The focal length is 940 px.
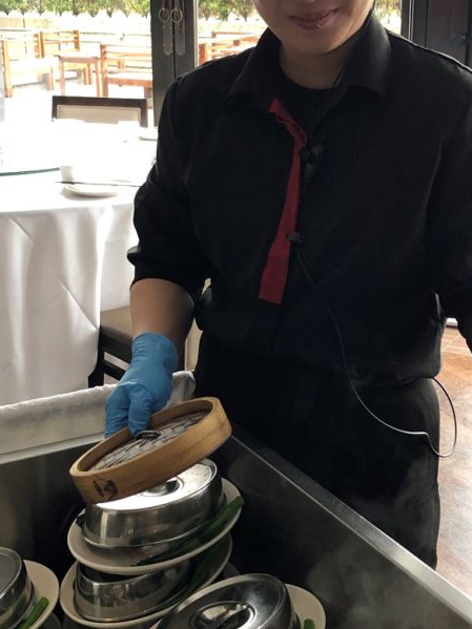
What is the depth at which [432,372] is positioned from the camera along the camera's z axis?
1164 mm

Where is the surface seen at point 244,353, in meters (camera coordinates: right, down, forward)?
(0.01, 0.05, 1.19)

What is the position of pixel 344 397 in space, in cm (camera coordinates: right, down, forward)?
(13, 10, 114)

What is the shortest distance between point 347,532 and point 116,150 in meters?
2.78

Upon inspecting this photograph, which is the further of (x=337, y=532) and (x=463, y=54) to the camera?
(x=463, y=54)

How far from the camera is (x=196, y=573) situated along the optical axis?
99 cm

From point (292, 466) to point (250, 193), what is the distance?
0.34 meters

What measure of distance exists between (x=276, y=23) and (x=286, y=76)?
106 mm

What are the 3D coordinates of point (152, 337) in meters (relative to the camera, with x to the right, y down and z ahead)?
(-0.11, 0.03, 1.22)

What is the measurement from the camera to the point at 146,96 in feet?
15.7

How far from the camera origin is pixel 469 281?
3.44 feet

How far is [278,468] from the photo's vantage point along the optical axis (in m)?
1.07

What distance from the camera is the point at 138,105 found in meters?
4.14

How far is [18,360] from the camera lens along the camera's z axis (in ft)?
8.48

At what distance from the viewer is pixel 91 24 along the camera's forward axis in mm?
4870

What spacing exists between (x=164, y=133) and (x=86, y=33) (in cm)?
392

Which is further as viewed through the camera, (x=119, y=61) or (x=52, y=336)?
(x=119, y=61)

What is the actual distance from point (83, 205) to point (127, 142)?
1.18 meters

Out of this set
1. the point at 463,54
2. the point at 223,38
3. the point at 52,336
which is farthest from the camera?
the point at 223,38

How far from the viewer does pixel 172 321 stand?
1.29 m

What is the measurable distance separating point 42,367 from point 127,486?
1.83 metres

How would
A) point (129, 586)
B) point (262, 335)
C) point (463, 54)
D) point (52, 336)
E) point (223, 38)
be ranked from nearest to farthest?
1. point (129, 586)
2. point (262, 335)
3. point (52, 336)
4. point (463, 54)
5. point (223, 38)

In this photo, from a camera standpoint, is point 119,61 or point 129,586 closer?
point 129,586
